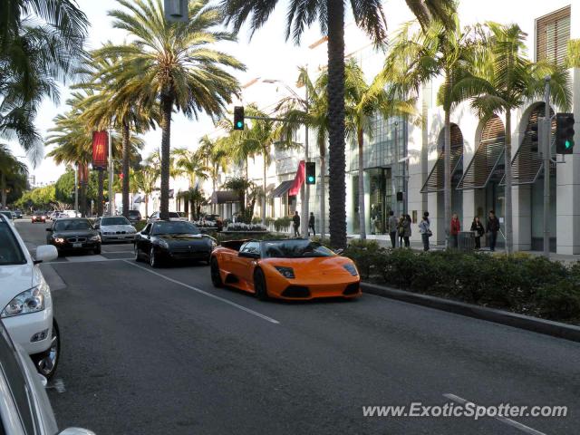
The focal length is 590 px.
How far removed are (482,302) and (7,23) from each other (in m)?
11.9

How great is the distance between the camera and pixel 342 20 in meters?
16.4

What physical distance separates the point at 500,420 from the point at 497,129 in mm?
23642

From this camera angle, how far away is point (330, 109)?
1647 cm

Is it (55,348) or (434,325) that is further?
(434,325)

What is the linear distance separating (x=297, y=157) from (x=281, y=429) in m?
42.3

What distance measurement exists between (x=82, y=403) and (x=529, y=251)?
2327 centimetres

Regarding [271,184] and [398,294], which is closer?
[398,294]

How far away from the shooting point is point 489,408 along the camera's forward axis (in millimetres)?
5043

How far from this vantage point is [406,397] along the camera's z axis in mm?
5312

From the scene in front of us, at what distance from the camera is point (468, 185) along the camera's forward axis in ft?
88.6

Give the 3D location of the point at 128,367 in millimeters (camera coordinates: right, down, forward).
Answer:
(-1771, 1642, 6453)

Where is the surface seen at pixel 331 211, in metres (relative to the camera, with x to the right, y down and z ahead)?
(1.14, -0.16, 16.34)

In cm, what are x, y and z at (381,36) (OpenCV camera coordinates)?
(280, -551, 1797)

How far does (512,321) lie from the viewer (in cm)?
881

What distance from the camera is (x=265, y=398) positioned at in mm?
5297

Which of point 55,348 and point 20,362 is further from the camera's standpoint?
point 55,348

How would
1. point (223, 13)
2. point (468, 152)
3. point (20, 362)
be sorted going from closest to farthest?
point (20, 362) < point (223, 13) < point (468, 152)

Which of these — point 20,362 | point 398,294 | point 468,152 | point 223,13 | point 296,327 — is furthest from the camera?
point 468,152

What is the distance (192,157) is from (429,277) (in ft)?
182

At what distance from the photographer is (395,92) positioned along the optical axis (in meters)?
24.4

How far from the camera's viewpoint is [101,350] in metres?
7.28

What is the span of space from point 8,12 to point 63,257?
11.3m
